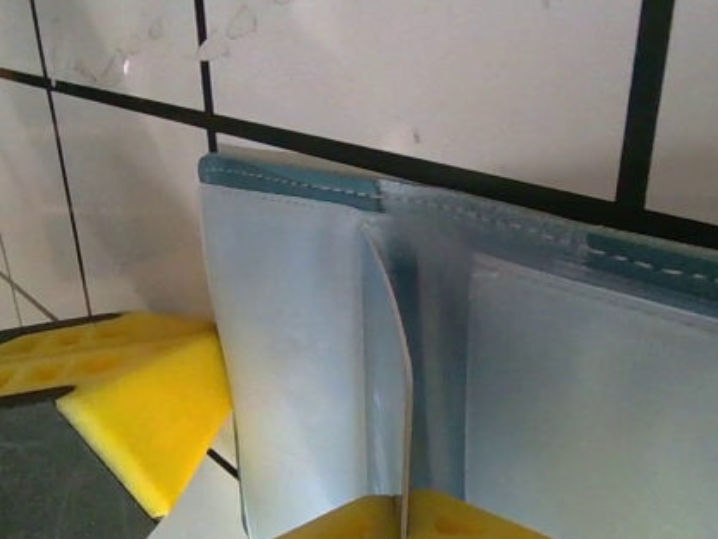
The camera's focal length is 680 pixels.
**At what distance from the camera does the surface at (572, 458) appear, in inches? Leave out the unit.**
3.8

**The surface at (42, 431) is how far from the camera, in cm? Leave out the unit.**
13.8

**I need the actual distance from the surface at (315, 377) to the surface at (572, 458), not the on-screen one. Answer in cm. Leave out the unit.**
5.8

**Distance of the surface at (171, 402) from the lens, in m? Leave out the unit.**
0.152

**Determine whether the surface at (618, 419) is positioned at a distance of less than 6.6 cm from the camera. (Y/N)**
N

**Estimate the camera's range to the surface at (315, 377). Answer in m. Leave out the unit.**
0.138

